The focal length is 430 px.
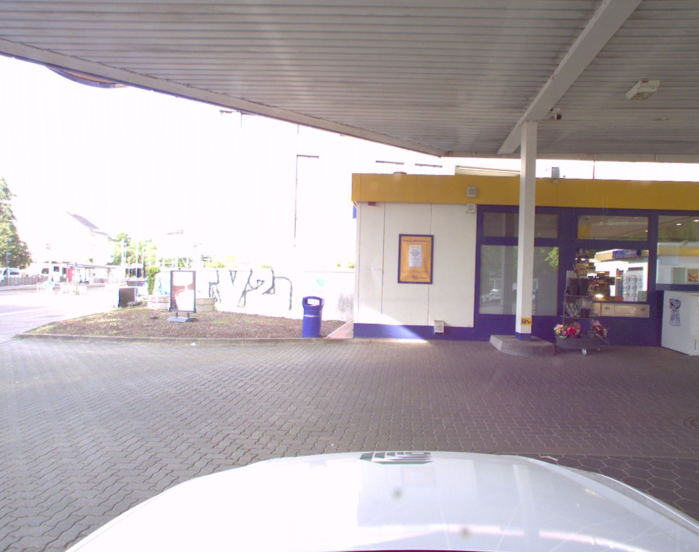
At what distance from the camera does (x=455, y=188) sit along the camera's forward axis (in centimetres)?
913

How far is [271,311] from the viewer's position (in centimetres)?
1682

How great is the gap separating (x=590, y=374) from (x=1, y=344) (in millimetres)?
12884

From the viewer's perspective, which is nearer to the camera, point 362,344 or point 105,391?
point 105,391

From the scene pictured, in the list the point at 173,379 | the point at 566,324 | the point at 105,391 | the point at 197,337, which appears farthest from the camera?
the point at 197,337

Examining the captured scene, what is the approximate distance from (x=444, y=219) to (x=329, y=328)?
15.4 ft

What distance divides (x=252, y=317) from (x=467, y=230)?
938cm

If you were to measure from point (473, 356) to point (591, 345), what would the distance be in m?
2.27

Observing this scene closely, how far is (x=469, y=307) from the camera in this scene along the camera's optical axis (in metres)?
9.15

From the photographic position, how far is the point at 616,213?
28.7 ft

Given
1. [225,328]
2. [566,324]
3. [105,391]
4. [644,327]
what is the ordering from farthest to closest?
1. [225,328]
2. [644,327]
3. [566,324]
4. [105,391]

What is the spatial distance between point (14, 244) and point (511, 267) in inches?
3213

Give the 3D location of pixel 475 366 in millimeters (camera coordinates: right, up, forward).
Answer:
(2100, -1460, 6889)

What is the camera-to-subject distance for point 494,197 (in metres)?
9.00

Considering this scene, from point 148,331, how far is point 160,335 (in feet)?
3.01

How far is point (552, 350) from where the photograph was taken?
759 centimetres

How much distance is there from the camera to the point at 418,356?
7687mm

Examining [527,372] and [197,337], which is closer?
[527,372]

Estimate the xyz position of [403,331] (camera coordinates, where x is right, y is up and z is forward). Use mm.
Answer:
(1224, -1193, 9296)

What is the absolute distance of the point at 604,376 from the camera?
6170 millimetres

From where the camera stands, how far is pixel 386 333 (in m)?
9.35

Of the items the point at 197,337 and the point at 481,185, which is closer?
the point at 481,185

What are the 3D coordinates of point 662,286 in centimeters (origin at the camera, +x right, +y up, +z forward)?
(669, -22, 860)
